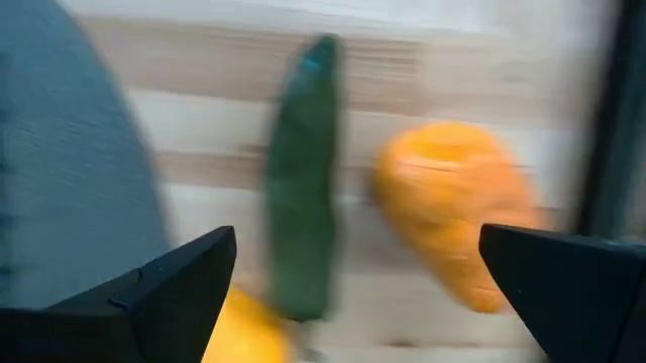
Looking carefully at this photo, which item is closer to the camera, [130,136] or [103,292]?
[103,292]

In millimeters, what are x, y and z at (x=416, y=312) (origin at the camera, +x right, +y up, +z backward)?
(51, -76, -190)

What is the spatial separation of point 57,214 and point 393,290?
0.584 feet

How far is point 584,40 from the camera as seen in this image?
0.18 m

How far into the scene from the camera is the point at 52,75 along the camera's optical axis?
0.486 feet

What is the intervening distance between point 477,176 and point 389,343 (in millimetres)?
117

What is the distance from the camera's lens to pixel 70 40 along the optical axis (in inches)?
5.79

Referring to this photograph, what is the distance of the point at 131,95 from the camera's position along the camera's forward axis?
15.4 centimetres

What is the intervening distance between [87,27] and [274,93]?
0.290ft

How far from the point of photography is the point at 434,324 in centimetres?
19.3

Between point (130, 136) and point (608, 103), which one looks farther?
point (608, 103)

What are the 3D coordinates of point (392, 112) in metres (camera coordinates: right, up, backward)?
(0.033, 0.036, -0.170)

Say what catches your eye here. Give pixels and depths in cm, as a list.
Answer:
- green cucumber [302, 172]: 14.1 cm
- orange pepper [454, 211]: 12.8 cm

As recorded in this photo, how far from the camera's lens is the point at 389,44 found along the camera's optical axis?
164mm

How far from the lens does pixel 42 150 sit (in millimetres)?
152

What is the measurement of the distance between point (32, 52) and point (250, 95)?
0.320 ft

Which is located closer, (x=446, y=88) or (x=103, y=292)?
(x=103, y=292)

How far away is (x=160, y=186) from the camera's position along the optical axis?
162 mm
